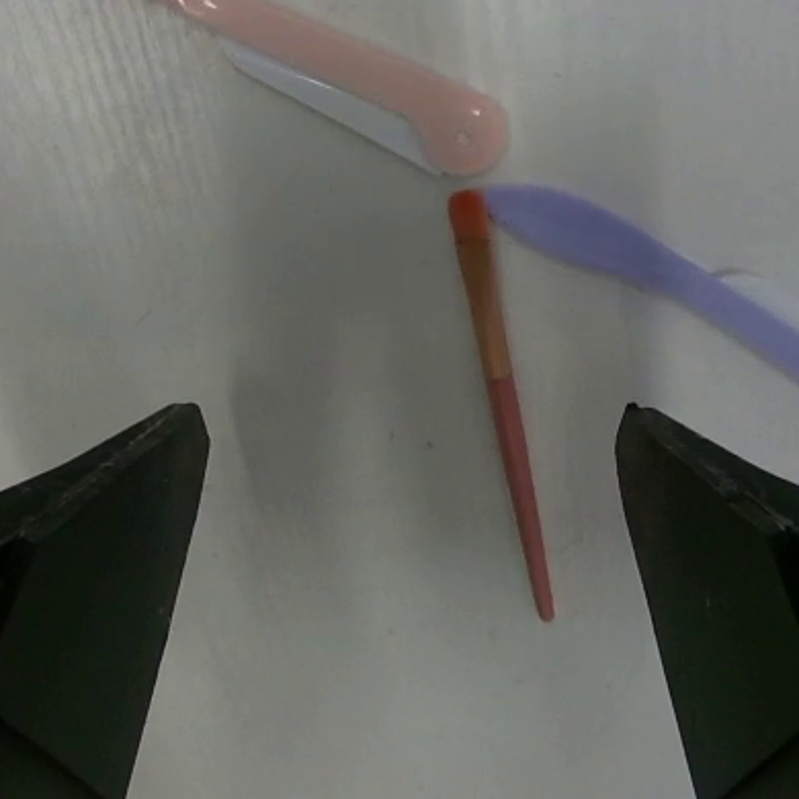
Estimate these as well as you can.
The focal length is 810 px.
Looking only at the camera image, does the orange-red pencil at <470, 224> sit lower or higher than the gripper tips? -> higher
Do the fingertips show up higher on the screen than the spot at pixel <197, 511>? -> yes
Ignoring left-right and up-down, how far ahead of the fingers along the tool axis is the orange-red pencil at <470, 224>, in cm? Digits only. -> 3.1
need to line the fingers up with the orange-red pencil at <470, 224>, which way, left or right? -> right
